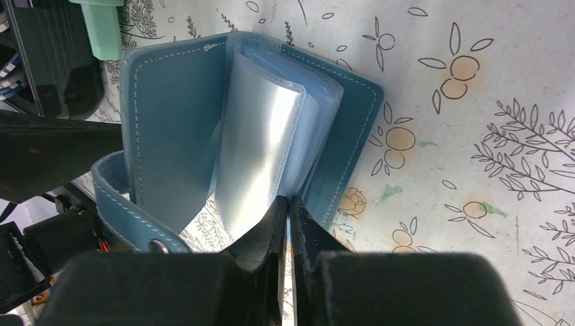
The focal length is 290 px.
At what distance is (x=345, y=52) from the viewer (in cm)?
13.2

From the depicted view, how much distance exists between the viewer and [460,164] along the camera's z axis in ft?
0.397

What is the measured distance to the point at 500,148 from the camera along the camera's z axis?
0.111 m

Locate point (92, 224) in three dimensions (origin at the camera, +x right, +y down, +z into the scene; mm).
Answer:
(-242, 71, 355)

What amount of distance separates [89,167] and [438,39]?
18.1cm

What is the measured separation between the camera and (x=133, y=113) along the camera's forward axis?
105 mm

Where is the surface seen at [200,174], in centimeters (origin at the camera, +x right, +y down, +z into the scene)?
(-4.9, 0.5, 16.0)

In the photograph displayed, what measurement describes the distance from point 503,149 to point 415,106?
0.119 feet

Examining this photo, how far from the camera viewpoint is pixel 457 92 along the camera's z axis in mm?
113

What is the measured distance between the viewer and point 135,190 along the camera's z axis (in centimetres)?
11.8

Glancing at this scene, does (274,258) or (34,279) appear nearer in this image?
(274,258)

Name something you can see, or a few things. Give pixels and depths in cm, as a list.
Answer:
- card holder (176, 136): 13.0 cm

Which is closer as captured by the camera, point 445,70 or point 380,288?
point 380,288

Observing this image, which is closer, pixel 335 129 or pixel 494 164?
pixel 494 164

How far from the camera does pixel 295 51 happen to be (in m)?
0.141

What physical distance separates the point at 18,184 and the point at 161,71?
0.106 meters

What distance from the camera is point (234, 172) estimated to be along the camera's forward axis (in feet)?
0.503

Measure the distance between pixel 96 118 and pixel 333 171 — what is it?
0.258m
